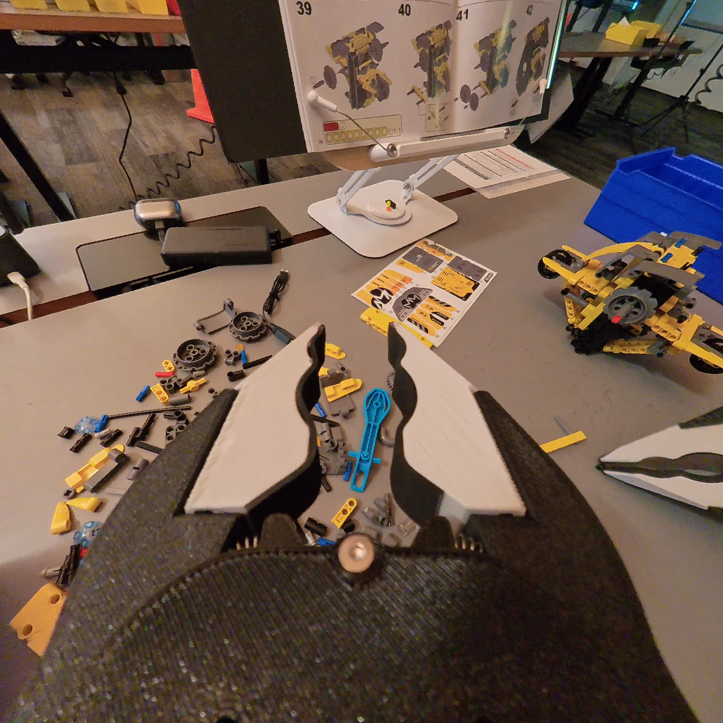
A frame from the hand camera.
[INFO] measured depth of the surface at [214, 57] (millimetres): 235
[INFO] Euclidean the surface at [343, 426]–the surface at [214, 57] (millimetres): 315
[INFO] range delta the surface at [522, 116] minus the surface at [115, 402] (millimetres): 141
[INFO] the surface at [2, 695] distance from lens (millimetres): 168
[INFO] the surface at [108, 229] range from camera (millimetres): 410
[INFO] depth gap the surface at [464, 99] vs the surface at [343, 426] (millimetres): 63
